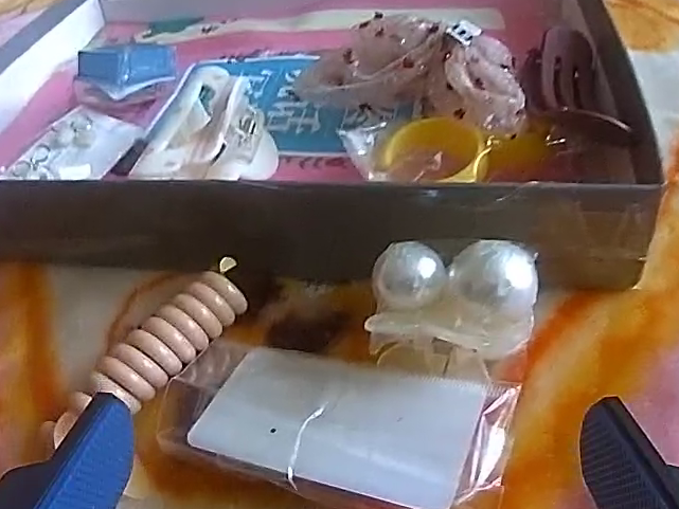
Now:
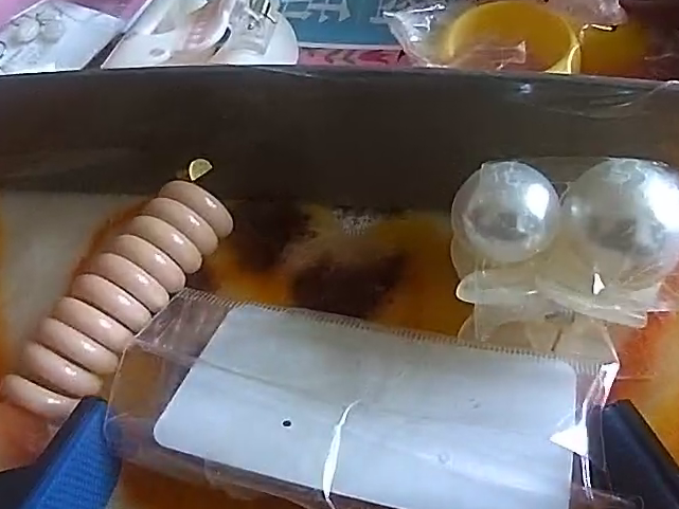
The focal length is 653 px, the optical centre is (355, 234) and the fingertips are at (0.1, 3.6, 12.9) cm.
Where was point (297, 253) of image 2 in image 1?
[272, 311]
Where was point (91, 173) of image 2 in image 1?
[120, 253]
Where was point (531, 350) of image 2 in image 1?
[431, 373]
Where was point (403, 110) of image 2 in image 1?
[347, 211]
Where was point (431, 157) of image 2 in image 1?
[371, 242]
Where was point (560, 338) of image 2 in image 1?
[449, 364]
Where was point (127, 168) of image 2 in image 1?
[149, 251]
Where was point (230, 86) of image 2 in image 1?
[222, 195]
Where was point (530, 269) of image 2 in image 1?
[419, 314]
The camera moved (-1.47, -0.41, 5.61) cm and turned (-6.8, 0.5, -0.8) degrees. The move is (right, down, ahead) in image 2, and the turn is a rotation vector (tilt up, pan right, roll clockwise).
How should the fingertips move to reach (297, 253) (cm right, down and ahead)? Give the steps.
Same point in image 1: (272, 311)
Lens distortion: small
With the camera's turn undone = (272, 311) rotated by (6.8, -0.5, 0.8) degrees = (266, 232)
Disparity in x = 266 − 297 = -31 px
Pixels from centre = 266 − 355 = -89 px
Depth = (focal length × move right − pixels from centre × move ahead) ÷ disparity = (653 × (-1.47) − (-89) × 5.61) ÷ (-31) = (-959.91 − (-499.29)) ÷ (-31) = -460.62 ÷ (-31) = 14.9 cm
Right of the camera = (x − centre x) × depth ÷ focal length = (297 − 355) × 14.9 ÷ 653 = -1.3 cm
Down from the camera = (y − centre y) × depth ÷ focal length = (253 − 234) × 14.9 ÷ 653 = 0.4 cm
From the fingertips = (right, down, depth) − fingertips = (-1.3, 0.4, 14.9) − (0.1, 3.6, 12.9) = (-1.4, -3.2, 2.0) cm
Is that point where the fingertips would close? no
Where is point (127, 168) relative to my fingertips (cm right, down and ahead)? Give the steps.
Same point in image 1: (149, 251)
Lens distortion: small
With the camera's turn undone = (149, 251) rotated by (6.8, -0.5, 0.8) degrees = (142, 170)
Disparity in x = 142 − 127 = 15 px
Pixels from centre = 142 − 355 = -213 px
Depth = (focal length × move right − pixels from centre × move ahead) ÷ disparity = (653 × (-1.47) − (-213) × 5.61) ÷ 15 = (-959.91 − (-1194.93)) ÷ 15 = 235.02 ÷ 15 = 15.7 cm
Right of the camera ≈ -5.7 cm
Down from the camera ≈ -1.6 cm
From the fingertips = (right, down, depth) − fingertips = (-5.7, -1.6, 15.7) − (0.1, 3.6, 12.9) = (-5.8, -5.2, 2.8) cm
Is that point where the fingertips would close? no
